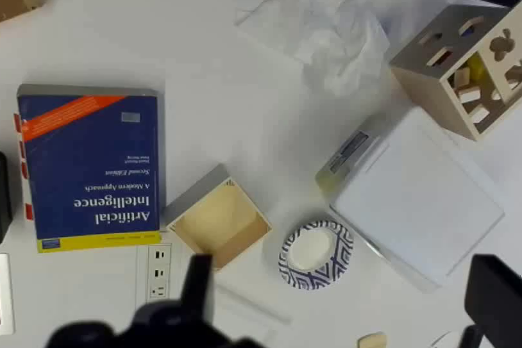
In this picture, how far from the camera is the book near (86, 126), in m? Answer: about 0.667 metres
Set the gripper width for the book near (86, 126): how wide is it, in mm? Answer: about 193 millimetres
